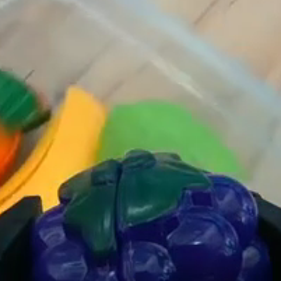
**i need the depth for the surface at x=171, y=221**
about 0.076 meters

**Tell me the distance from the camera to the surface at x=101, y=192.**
about 0.083 meters

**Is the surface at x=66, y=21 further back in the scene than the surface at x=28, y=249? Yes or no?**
yes

